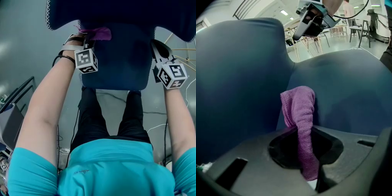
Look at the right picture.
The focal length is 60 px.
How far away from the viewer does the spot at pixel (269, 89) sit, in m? 0.150 m
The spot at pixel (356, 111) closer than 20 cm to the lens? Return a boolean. True
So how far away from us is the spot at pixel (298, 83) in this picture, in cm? 18.8 cm
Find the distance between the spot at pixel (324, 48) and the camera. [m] 1.047 m
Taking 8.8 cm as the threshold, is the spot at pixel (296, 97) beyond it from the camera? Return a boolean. True
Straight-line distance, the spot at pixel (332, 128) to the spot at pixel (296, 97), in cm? 9.2 cm
